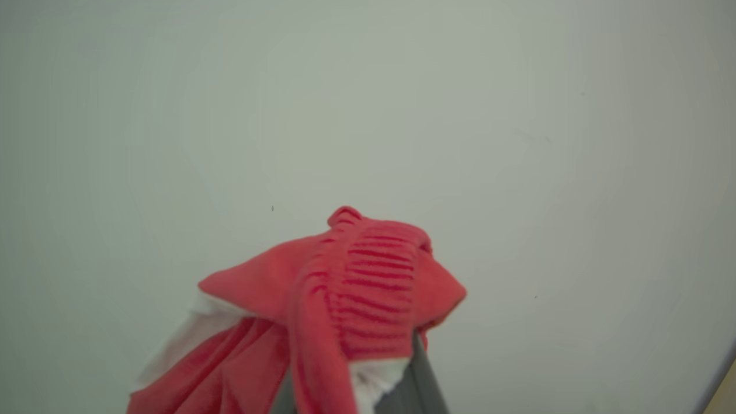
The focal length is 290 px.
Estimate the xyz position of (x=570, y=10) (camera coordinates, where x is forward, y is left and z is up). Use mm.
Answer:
(465, -331, 322)

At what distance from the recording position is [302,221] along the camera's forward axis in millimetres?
454

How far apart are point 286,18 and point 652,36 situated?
0.615 m

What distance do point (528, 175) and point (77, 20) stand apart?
2.347 feet

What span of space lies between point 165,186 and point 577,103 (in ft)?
2.243

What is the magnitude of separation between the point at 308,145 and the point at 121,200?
292mm

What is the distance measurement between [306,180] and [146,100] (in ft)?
0.812

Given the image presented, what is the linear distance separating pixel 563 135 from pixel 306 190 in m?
0.449

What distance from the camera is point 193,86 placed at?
405 mm

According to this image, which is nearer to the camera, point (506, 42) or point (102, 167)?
point (102, 167)

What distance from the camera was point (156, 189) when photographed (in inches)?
16.47

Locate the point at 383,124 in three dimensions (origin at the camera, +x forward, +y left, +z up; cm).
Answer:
(44.9, -2.3, 12.7)

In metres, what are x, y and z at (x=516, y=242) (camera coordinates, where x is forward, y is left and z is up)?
(0.501, -0.266, -0.064)

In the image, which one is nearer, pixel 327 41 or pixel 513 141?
pixel 327 41

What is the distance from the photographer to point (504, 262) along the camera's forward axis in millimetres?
501

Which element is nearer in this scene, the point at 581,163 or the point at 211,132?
the point at 211,132

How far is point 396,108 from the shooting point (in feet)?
1.472

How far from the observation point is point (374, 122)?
1.464 feet

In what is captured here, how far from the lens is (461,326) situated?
498 millimetres

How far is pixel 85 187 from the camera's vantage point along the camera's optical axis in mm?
404

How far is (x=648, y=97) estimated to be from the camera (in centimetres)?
49.5
